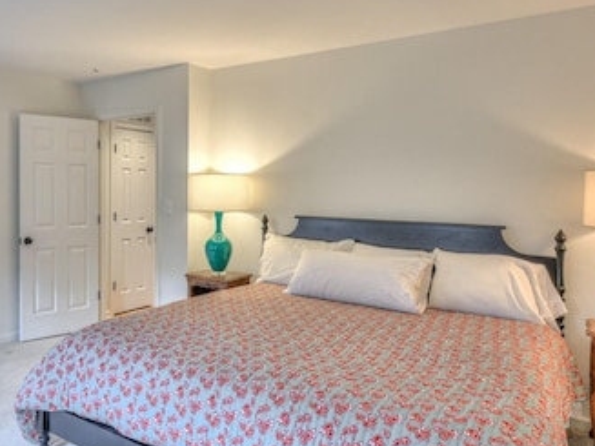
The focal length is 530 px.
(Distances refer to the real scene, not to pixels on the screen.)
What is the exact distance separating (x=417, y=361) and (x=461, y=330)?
61 cm

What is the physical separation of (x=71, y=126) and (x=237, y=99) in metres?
1.54

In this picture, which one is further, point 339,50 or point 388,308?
point 339,50

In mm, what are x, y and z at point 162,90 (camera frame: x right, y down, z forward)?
(-1144, -1127, 4351)

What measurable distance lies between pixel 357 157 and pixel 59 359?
2478 millimetres

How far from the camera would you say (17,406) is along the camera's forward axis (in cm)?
241

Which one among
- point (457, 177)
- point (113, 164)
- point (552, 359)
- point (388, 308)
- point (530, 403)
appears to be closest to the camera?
point (530, 403)

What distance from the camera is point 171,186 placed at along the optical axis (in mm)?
4335

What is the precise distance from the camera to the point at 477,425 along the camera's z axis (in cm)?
172

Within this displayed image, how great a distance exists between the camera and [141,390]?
2094 mm

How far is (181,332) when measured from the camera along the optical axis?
2438 mm

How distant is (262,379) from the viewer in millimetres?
1951

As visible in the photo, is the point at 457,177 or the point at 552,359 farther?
the point at 457,177

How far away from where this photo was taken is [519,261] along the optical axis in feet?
10.9

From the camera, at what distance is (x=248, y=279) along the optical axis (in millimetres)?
4217

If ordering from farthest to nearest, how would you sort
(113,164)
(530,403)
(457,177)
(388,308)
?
(113,164)
(457,177)
(388,308)
(530,403)

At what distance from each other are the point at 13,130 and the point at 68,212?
867 millimetres

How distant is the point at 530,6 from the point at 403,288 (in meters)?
1.71

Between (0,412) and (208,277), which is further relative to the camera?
(208,277)

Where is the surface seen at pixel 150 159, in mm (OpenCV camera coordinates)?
(-1616, -697, 5614)

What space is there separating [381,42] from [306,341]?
2.31 metres

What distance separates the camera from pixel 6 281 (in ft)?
13.7

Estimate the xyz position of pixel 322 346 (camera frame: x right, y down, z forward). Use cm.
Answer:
(9, 52, 237)
